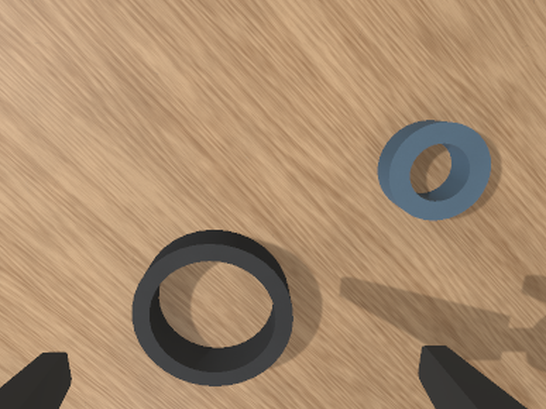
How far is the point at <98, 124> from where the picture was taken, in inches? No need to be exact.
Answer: 8 in.
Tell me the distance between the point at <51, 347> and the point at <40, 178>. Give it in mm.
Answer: 121 mm.
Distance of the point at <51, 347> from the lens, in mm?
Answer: 245 mm.
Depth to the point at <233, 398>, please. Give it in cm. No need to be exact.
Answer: 26 cm.
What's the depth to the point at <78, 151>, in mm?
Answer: 210 mm.
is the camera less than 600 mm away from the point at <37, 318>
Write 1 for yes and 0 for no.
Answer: 1
